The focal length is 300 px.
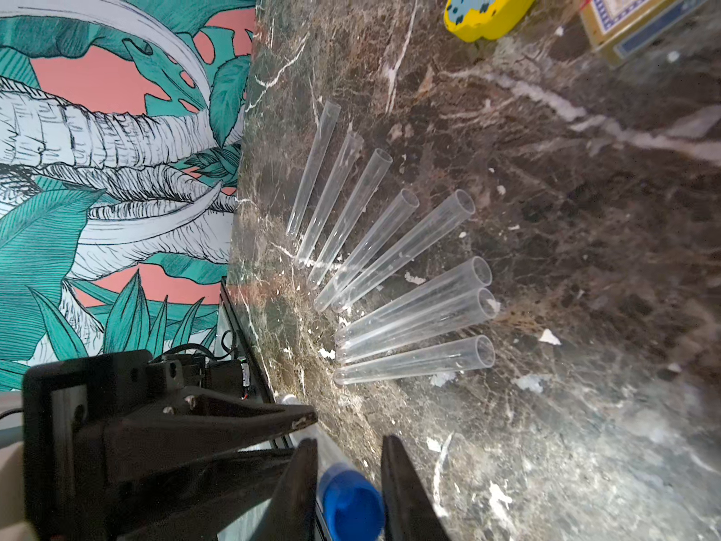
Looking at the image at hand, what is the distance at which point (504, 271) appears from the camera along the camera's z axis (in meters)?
0.16

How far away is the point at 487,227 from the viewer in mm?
166

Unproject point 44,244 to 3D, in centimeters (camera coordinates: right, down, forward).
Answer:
(-58.7, -4.6, 53.0)

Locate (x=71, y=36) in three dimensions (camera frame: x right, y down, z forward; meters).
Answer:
(-0.465, -0.350, 0.469)

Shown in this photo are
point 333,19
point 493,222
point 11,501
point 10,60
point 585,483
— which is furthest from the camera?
point 10,60

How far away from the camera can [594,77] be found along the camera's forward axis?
13.0 cm

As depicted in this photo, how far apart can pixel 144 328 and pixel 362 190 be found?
0.68 meters

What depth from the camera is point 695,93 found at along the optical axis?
108 mm

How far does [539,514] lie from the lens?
5.44 inches

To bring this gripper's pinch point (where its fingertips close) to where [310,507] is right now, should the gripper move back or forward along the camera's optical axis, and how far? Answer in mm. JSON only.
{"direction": "back", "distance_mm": 21}

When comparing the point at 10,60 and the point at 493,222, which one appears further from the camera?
the point at 10,60

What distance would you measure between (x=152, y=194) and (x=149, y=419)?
626 millimetres

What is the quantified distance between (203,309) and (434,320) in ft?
2.30

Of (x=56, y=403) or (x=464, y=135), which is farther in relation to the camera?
(x=464, y=135)

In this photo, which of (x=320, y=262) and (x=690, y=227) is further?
(x=320, y=262)

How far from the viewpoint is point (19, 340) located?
55.4 cm

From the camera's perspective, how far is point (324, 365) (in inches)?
11.91

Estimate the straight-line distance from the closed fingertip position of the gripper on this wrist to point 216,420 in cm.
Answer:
6.1

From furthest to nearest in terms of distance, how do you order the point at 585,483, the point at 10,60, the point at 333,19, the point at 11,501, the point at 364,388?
the point at 10,60
the point at 333,19
the point at 364,388
the point at 585,483
the point at 11,501

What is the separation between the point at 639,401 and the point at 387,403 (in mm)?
145

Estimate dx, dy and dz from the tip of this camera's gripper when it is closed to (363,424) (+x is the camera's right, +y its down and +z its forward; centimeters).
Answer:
(0.7, 6.4, 15.2)

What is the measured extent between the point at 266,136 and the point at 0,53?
40.8cm

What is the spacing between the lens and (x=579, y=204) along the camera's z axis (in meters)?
0.13

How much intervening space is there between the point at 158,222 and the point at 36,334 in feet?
1.03

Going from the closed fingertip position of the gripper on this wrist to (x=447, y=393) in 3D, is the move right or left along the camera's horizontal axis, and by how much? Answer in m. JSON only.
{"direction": "right", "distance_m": 0.056}

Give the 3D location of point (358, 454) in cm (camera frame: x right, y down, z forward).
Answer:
(-0.2, 14.3, 25.0)

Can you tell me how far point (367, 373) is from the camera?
244mm
